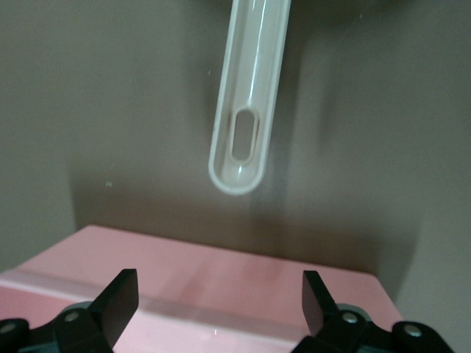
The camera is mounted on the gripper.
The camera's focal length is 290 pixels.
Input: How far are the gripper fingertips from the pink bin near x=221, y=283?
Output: roughly 0.065 meters
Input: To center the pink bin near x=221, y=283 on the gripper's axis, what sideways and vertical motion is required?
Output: 0.003 meters left and 0.026 meters down
